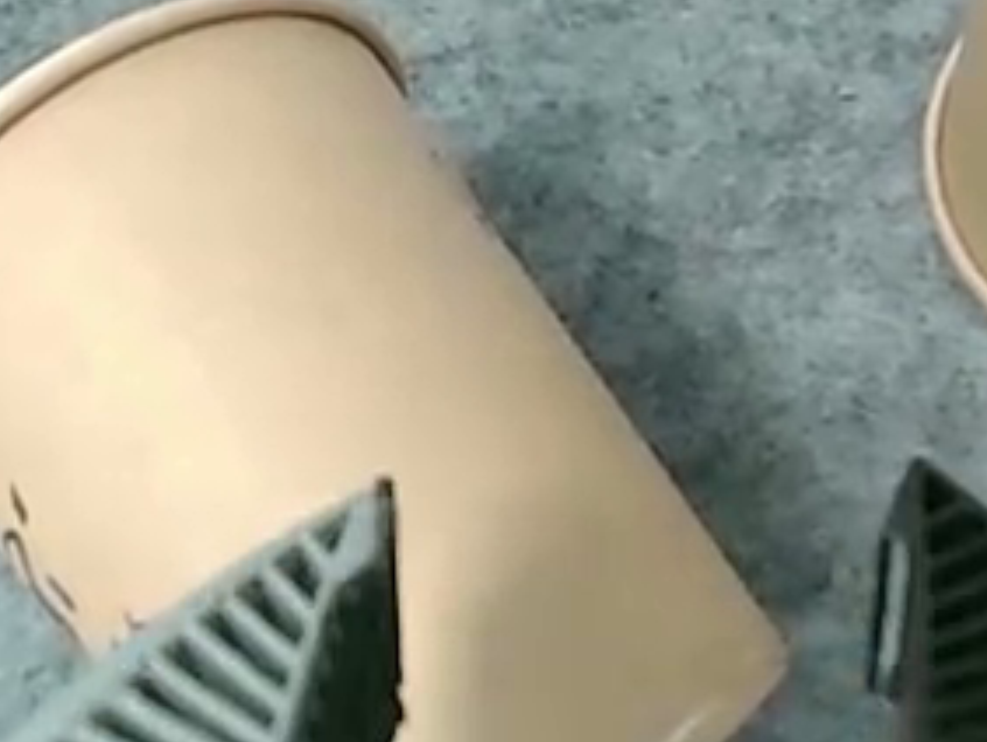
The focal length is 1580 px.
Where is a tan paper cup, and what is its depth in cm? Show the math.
Pixel: (187, 295)
Edges: (101, 645), (521, 275)
Apparent span = √((521 − 101)² + (645 − 275)²) = 560 px
Real span ≈ 5.7 cm
Depth = focal length × real span ÷ apparent span = 1580 × 5.7 ÷ 560 = 16.1 cm
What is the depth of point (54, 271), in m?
0.16
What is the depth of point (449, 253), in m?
0.17
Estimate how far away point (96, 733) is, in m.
0.10
